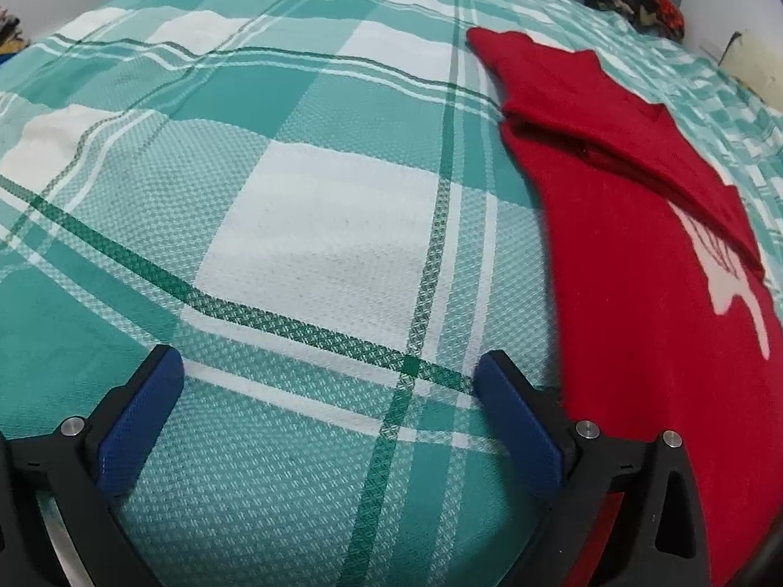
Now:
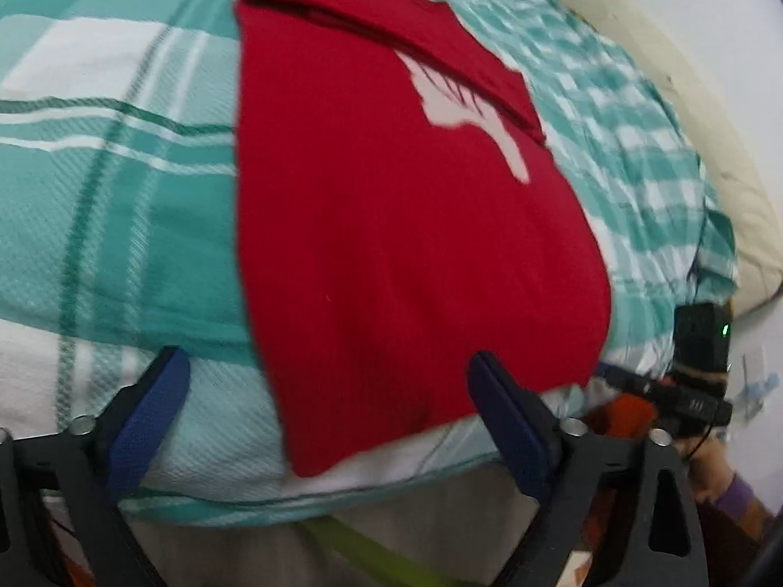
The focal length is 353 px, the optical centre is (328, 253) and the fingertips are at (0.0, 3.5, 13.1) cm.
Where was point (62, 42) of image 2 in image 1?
[287, 193]
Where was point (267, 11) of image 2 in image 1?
[544, 147]
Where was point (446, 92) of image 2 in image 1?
[714, 254]
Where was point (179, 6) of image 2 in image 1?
[442, 136]
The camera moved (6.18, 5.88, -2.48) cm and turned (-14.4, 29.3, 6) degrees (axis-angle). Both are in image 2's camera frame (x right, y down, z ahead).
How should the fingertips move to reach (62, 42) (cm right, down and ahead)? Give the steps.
Match in image 1: (287, 193)
Lens distortion: too large to triangulate
Estimated depth ≈ 12.3 cm
Right of the camera ≈ -14.4 cm
Down from the camera ≈ -11.4 cm
From the fingertips = (right, down, depth) - fingertips = (-14.4, -11.4, 12.3) - (0.0, 3.5, 13.1) = (-14.4, -14.9, -0.8) cm
Between the fingers? no
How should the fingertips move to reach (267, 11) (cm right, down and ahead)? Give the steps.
Match in image 1: (544, 147)
Lens distortion: too large to triangulate
Estimated depth ≈ 18.7 cm
Right of the camera ≈ -3.9 cm
Down from the camera ≈ -15.7 cm
From the fingertips = (right, down, depth) - fingertips = (-3.9, -15.7, 18.7) - (0.0, 3.5, 13.1) = (-3.9, -19.2, 5.6) cm
Between the fingers? no
